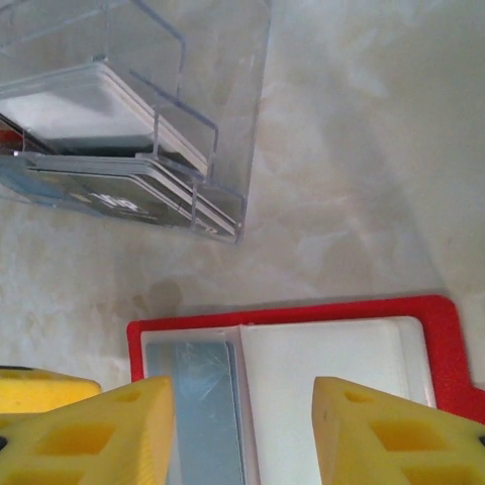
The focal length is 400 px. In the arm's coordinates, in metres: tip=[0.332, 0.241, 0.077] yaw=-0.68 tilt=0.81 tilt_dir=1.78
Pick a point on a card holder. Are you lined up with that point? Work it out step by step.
Card holder: at (439, 345)
Going straight down, the gripper lands at: (349, 350)
Offset right in the image ≈ 0.027 m
Offset up in the image ≈ 0.004 m
Image right, in the arm's axes = (cos(yaw), sin(yaw)) = (cos(-0.68), sin(-0.68)) = (0.778, -0.629)
Image up, in the arm's axes = (-sin(yaw), cos(yaw)) = (0.629, 0.778)
Move = offset right × image right + offset up × image up = 0.027 × (0.778, -0.629) + 0.004 × (0.629, 0.778) = (0.024, -0.014) m
Goal = tip + move = (0.332, 0.241) + (0.024, -0.014) = (0.356, 0.227) m
Distance to move = √(0.024² + (-0.014)²) = 0.028 m
Lined up (within 0.02 m)? 0.028 ≥ 0.02, so no
